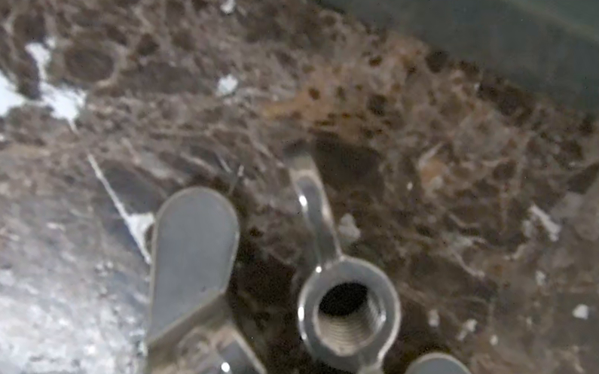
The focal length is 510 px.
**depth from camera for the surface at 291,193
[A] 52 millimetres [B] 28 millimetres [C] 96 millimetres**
[C]

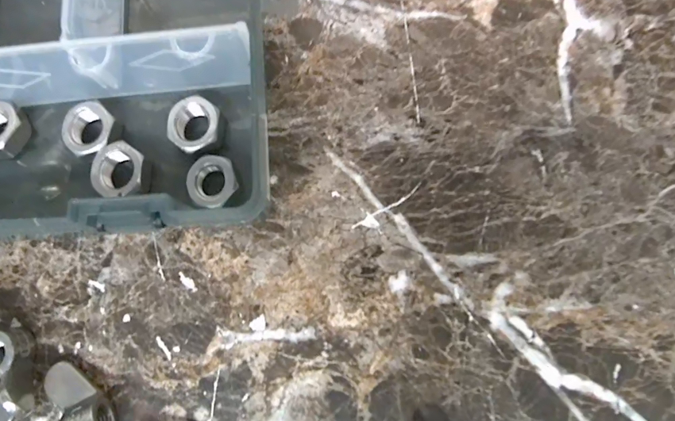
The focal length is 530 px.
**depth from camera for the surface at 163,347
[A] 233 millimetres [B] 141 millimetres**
[A]

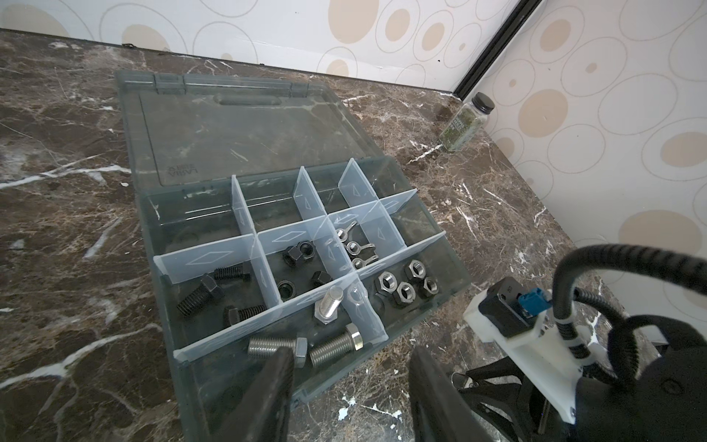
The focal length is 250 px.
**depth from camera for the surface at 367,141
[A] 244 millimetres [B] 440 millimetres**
[B]

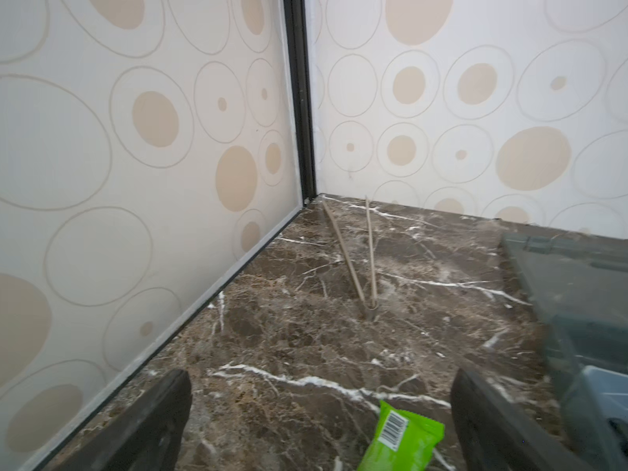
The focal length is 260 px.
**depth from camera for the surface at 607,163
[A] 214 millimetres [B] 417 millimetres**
[B]

